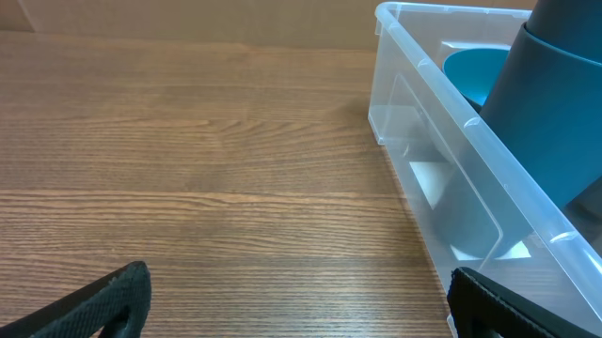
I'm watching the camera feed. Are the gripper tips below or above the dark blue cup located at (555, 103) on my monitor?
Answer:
Below.
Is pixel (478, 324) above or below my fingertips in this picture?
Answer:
Below.
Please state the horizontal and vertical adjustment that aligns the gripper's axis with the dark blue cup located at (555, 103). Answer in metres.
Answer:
Right: 0.140 m; up: 0.032 m.
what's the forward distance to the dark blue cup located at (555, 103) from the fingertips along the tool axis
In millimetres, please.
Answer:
Approximately 95 mm.
